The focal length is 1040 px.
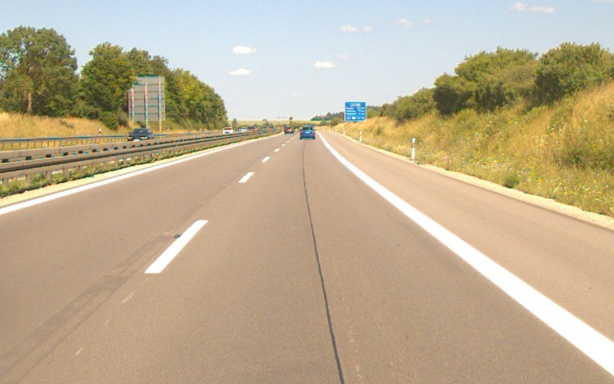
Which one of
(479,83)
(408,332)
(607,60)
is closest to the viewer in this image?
(408,332)

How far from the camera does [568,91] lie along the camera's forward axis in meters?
45.3

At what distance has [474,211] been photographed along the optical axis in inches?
773

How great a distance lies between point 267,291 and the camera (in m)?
9.90

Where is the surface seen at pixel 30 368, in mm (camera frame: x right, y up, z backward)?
(-1737, -1053, -6631)

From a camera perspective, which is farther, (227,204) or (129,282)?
(227,204)

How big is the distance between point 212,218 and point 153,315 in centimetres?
885

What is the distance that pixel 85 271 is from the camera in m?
11.0

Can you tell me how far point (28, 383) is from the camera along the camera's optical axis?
6276 millimetres

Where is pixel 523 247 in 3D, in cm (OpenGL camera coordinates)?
(286, -69, -1381)

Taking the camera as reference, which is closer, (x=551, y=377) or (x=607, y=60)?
(x=551, y=377)

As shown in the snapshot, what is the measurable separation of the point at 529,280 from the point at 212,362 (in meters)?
4.77

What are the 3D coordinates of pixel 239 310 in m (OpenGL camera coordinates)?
(-0.57, -0.95, -8.90)

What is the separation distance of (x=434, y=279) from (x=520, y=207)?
10.2 metres

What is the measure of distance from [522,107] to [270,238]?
3971 centimetres

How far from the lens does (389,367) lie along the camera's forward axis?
6830 mm

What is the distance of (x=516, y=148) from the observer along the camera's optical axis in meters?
40.6

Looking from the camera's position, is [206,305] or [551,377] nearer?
[551,377]

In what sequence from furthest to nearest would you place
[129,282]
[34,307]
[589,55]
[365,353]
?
[589,55] > [129,282] > [34,307] > [365,353]

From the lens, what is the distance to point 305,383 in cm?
637

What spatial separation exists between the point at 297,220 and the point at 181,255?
520cm

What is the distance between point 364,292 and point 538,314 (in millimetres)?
1877

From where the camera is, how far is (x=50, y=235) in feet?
47.9
